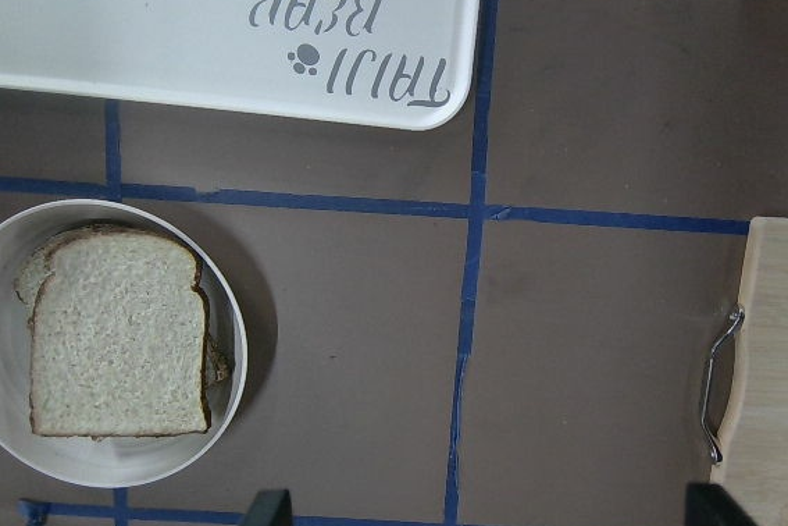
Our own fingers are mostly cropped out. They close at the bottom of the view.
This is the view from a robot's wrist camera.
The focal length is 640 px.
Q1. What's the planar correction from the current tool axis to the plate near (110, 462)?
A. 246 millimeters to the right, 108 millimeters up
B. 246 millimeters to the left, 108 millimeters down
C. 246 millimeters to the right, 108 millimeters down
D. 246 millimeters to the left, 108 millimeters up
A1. B

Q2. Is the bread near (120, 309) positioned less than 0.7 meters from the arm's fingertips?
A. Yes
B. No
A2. A

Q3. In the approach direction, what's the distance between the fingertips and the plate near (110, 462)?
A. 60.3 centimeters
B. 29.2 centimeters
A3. B

